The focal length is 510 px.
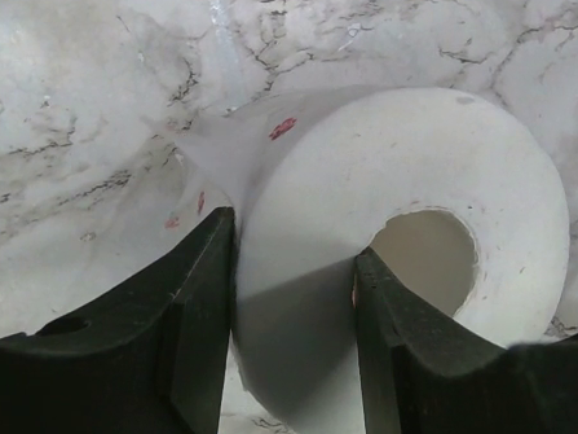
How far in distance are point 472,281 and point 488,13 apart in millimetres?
175

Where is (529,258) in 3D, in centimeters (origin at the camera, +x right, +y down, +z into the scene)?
(7.4, 1.3, 15.1)

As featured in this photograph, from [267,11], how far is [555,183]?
0.145m

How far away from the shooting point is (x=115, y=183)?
8.84 inches

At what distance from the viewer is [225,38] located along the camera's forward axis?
22.3cm

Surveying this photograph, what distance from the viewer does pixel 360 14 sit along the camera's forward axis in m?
0.237

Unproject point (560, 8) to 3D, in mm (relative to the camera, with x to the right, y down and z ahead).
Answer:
(153, -117, 268)

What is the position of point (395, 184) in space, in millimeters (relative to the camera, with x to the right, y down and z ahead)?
(28, -9, 133)

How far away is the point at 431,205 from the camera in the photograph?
5.41 inches

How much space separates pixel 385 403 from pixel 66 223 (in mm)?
180

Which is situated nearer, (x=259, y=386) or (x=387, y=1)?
(x=259, y=386)

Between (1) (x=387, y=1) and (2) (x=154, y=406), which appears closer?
(2) (x=154, y=406)

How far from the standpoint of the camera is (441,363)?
0.212 ft

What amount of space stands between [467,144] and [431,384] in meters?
0.098

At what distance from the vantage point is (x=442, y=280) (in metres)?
0.153

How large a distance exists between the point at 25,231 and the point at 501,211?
18.8 centimetres

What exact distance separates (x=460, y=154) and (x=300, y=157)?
4.6 cm

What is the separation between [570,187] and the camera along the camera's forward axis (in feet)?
0.980

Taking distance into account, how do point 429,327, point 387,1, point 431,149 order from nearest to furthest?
point 429,327 < point 431,149 < point 387,1

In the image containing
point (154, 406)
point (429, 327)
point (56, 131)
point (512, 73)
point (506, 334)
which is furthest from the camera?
point (512, 73)

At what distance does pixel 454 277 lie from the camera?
0.494 feet

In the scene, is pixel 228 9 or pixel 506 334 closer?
pixel 506 334

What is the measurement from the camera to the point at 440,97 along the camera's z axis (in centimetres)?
13.1
